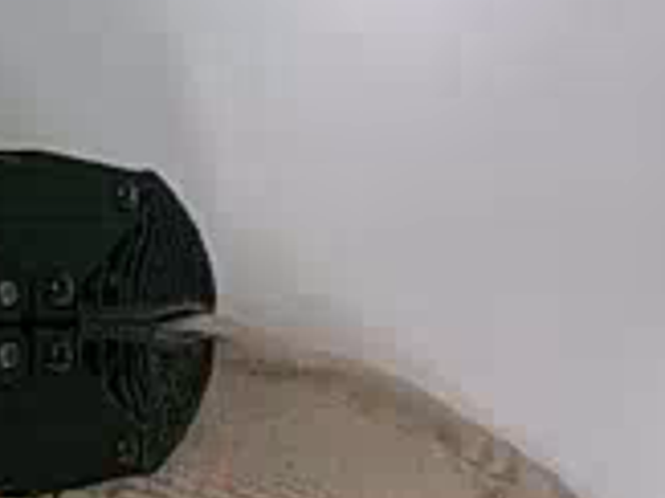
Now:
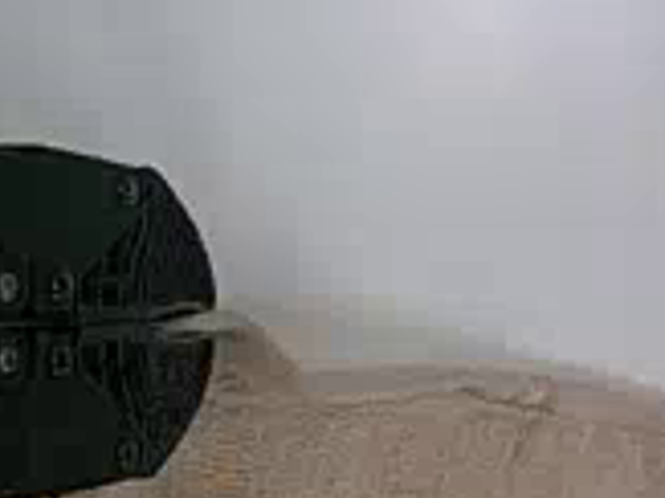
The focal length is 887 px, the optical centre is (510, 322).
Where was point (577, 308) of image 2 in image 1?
[472, 50]
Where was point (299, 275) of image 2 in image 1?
out of view
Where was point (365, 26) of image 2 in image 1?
out of view
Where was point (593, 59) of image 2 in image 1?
out of view
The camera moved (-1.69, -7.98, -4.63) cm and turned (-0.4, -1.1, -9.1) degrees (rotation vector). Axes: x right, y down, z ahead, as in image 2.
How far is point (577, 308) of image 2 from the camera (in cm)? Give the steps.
In image 1: (472, 50)
Lens distortion: small
Without the rotation = (472, 50) rotated by (0.4, 1.1, 9.1) degrees = (533, 42)
Disparity in y = 42 - 308 = -266 px
Pixels from centre = 42 - 322 = -280 px
Depth = (focal length * move down - pixels from centre * move ahead) / disparity = (887 * (-7.98) - (-280) * (-4.63)) / (-266) = (-7078.26 - 1296.4) / (-266) = -8374.66 / (-266) = 31.5 cm
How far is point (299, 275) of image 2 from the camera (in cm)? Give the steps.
In image 1: out of view, so can't triangulate
Depth ≈ 23.3 cm
